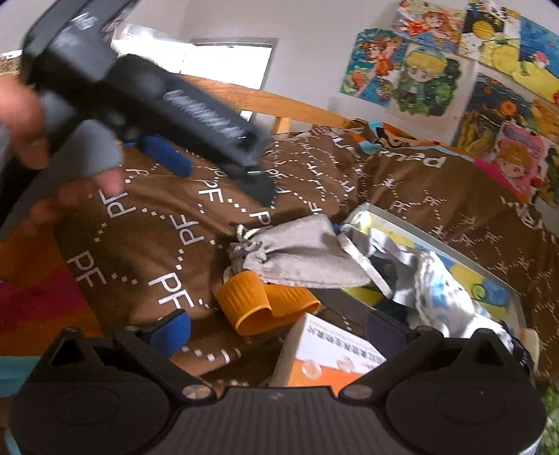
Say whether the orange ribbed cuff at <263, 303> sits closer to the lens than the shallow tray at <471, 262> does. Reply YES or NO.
YES

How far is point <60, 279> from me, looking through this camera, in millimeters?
164 millimeters

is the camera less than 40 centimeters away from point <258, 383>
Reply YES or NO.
YES

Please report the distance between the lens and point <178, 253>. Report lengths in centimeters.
23.3 centimeters

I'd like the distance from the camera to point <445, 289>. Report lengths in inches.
10.8 inches

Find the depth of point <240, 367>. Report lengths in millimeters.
182 millimeters

